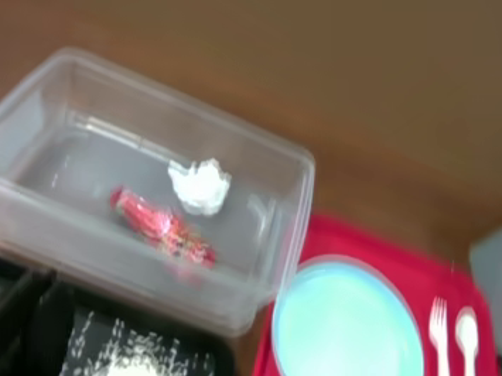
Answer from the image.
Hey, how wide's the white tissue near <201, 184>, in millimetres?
Just about 62 mm.
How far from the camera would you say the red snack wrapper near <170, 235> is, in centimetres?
Looks like 50 cm.
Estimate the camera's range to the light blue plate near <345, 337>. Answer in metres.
It's roughly 0.51 m from the lens.
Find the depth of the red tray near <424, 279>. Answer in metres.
0.62 m or so.
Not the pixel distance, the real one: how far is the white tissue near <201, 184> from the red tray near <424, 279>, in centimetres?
About 33 cm.
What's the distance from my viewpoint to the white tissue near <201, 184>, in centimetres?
About 52 cm.
